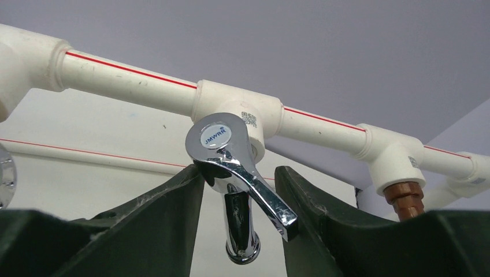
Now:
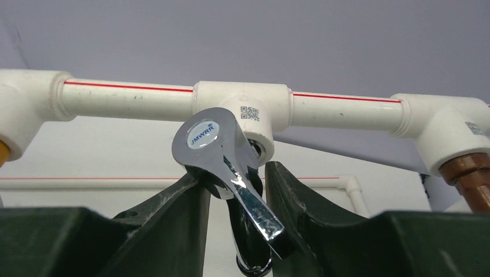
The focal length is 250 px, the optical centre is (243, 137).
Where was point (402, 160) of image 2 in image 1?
[343, 174]
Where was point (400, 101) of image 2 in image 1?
[365, 131]
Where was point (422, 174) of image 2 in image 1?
[356, 188]
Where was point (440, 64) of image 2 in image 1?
[389, 98]
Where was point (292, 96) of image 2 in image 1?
[283, 109]
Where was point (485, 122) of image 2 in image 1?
[420, 159]
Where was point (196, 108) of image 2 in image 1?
[198, 105]
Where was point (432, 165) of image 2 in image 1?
[380, 186]
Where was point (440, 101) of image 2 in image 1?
[393, 135]
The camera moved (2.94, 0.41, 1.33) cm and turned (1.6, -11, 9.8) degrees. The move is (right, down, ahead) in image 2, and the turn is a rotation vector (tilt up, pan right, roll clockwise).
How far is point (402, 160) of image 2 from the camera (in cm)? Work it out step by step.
Same point in image 1: (343, 174)
Lens distortion: small
With the camera's turn undone = (343, 174) rotated by (-1.6, 11, -9.8) degrees = (411, 162)
Shift in x = 411 - 402 = 9 px, too small to triangulate
Estimated depth ≈ 63.7 cm
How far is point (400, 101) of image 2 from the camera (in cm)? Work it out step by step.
Same point in image 1: (365, 131)
Lens distortion: small
With the camera's turn undone = (365, 131) rotated by (-1.6, 11, -9.8) degrees = (428, 110)
Shift in x = 428 - 400 = 28 px
Pixels from centre = 428 - 243 = 185 px
Depth = (focal length · move right - pixels from centre · move ahead) / shift = (250 · 2.94 - 185 · 1.33) / 28 = (735 - 246.05) / 28 = 488.95 / 28 = 17.5 cm
